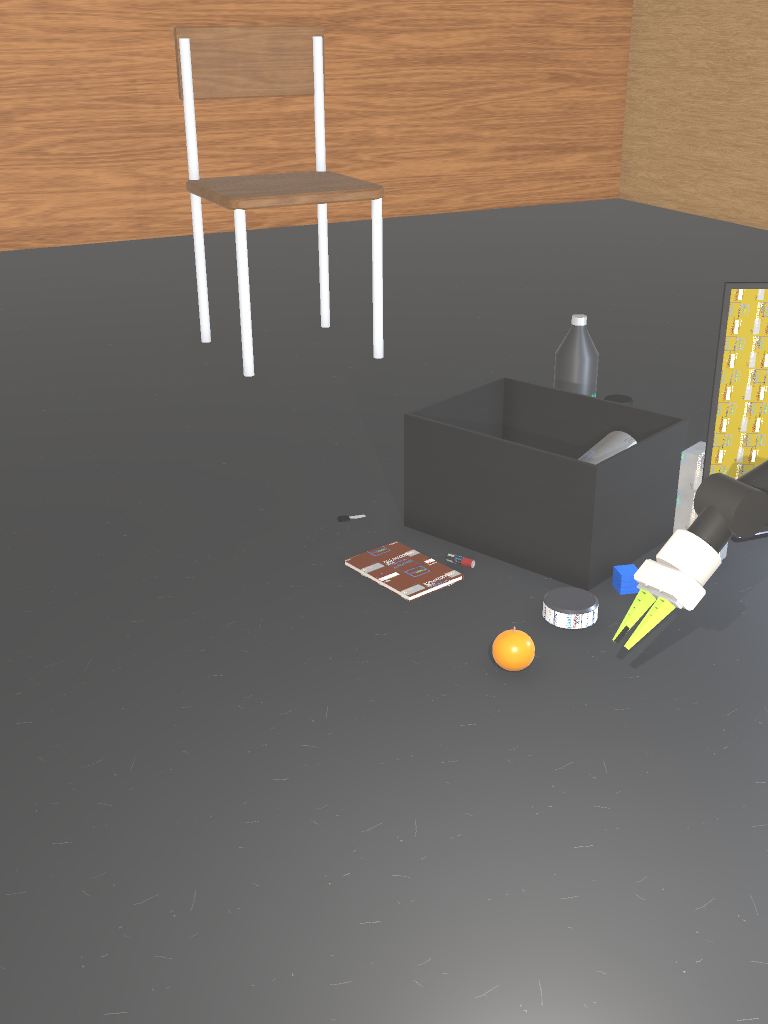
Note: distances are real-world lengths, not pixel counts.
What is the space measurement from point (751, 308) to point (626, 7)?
4.354 meters

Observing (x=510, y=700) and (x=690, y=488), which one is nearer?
(x=510, y=700)

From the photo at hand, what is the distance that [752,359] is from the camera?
1.725 m

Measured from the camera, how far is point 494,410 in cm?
219.8

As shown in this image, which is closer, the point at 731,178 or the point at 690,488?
the point at 690,488

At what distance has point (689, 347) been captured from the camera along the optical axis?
3.191 metres

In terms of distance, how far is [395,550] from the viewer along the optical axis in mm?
1969

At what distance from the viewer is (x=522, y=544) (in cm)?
190.6

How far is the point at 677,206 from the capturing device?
17.763 ft

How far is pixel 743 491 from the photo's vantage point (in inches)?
57.76

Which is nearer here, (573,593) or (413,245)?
(573,593)

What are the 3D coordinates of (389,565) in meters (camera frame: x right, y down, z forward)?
(0.009, 0.091, 1.915)

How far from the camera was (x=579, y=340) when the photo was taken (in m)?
2.261

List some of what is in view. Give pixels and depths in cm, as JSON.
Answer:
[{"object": "book", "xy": [403, 570], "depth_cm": 189.8}]

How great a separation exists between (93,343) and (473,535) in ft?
5.686

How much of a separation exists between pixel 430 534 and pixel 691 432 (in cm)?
81.7

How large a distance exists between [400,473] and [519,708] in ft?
2.887

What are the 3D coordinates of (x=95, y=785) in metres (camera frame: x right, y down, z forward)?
(-0.357, 0.338, 1.386)
